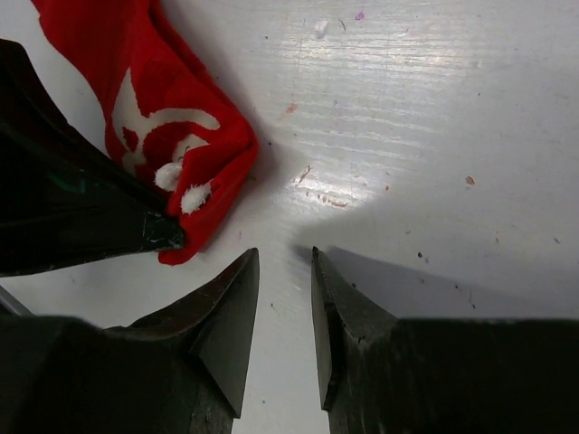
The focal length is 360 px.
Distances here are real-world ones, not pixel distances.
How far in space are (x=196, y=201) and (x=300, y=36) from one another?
0.081 metres

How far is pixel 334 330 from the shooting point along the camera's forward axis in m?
0.072

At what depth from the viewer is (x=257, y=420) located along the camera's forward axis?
0.203 m

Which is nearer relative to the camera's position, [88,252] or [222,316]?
[222,316]

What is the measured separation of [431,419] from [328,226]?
4.72 inches

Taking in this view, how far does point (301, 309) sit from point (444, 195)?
84mm

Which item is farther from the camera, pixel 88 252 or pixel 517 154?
pixel 88 252

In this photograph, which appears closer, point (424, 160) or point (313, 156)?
point (424, 160)

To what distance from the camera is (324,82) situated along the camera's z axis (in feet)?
0.442

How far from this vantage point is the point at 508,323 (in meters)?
0.034

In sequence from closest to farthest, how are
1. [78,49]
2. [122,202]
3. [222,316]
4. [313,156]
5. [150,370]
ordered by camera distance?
[150,370] < [222,316] < [313,156] < [122,202] < [78,49]

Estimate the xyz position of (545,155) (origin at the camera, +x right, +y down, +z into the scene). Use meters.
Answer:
(0.072, -0.017, 0.102)

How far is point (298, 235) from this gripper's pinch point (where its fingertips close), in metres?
0.014

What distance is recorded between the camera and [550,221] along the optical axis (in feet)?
0.343

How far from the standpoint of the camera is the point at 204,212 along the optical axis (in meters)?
0.161

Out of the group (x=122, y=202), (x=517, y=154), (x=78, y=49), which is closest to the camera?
(x=517, y=154)

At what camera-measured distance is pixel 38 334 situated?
0.109 ft

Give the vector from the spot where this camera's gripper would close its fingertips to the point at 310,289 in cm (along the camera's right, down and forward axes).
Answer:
(1.2, 1.5, 1.1)

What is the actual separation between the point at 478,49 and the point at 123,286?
25.4 cm

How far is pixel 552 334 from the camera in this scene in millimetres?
33

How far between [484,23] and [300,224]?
0.096 metres

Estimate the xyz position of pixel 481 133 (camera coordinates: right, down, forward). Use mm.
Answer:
(57, -25, 109)

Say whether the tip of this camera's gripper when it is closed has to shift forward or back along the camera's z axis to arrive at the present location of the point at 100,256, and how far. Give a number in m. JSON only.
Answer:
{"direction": "forward", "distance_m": 0.020}

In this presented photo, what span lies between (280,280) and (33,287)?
0.326m

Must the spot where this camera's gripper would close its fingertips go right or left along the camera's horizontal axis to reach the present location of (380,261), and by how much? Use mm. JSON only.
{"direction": "right", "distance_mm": 38}

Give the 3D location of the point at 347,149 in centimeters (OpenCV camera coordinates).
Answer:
(2.0, -2.5, 13.5)

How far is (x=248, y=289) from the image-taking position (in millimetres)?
118
